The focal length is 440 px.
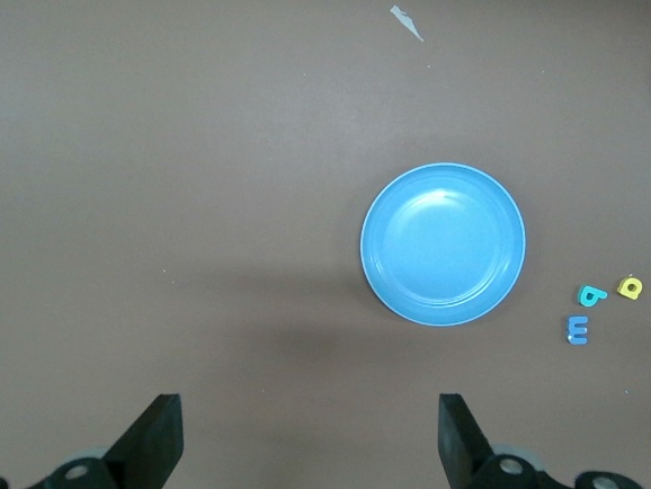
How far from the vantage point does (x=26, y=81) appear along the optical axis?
539 millimetres

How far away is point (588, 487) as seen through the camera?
0.094 meters

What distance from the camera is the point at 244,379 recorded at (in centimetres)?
57.4

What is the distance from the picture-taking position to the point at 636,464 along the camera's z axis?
0.565 m

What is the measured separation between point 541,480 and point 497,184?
0.446 meters

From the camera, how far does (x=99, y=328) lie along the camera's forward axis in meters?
0.575

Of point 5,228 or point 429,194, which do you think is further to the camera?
point 5,228

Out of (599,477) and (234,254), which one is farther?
(234,254)

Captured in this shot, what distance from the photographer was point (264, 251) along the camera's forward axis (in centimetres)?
55.2

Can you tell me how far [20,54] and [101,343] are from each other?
1.215 feet

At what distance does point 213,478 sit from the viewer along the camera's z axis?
0.594 meters

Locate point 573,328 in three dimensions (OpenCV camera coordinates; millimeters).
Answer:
(316, 107, 542)

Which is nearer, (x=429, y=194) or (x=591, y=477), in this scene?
(x=591, y=477)

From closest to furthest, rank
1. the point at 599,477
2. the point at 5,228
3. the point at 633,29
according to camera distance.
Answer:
1. the point at 599,477
2. the point at 633,29
3. the point at 5,228

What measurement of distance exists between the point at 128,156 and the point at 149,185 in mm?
43

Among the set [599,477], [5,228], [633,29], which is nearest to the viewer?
[599,477]

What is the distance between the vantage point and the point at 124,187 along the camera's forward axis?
0.550m

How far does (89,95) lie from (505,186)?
1.713ft

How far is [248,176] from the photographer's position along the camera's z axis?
54.1 centimetres

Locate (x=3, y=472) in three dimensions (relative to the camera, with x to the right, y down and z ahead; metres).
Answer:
(-0.435, 0.309, 0.607)

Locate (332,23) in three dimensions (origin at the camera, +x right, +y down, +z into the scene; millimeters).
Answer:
(9, -263, 513)

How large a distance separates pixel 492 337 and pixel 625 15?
1.370 ft

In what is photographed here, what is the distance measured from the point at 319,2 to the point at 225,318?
0.403 m
